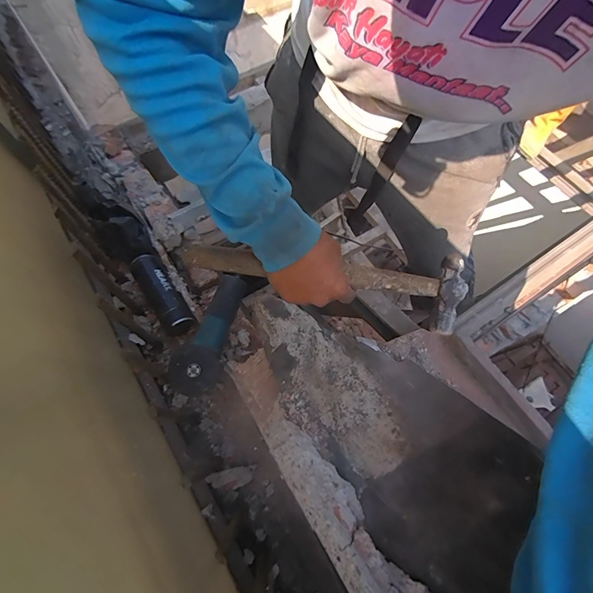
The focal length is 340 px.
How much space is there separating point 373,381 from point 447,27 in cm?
38.7

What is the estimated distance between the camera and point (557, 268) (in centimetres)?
63.0

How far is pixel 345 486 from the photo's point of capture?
389mm

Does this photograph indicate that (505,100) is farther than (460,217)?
No

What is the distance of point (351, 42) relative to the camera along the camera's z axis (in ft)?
0.993

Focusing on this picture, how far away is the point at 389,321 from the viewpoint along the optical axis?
64.1 cm

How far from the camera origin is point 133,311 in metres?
0.862

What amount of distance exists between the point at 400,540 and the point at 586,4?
0.467 m

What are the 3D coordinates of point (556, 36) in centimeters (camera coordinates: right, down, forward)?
(18.5, -18.5, 24.1)

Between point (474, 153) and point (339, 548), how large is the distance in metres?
0.562

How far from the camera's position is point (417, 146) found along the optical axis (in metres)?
0.534

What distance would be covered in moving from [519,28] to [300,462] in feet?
1.476

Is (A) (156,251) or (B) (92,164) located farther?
(B) (92,164)

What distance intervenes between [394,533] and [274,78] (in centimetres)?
68.6

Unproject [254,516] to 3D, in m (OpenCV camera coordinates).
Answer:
(-0.088, 0.467, 0.718)

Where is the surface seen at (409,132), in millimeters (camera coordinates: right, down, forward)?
(161, -235, 485)

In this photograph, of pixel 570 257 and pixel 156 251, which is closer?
pixel 570 257

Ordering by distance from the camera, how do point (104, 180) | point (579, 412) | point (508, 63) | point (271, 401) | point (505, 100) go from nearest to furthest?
point (579, 412), point (508, 63), point (505, 100), point (271, 401), point (104, 180)

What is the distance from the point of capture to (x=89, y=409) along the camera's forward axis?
30.12 inches

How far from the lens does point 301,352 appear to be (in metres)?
0.533

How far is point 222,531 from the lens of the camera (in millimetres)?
686

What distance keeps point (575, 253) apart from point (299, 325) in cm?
54.5

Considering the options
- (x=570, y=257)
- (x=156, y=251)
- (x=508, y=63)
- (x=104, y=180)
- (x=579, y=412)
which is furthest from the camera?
(x=104, y=180)
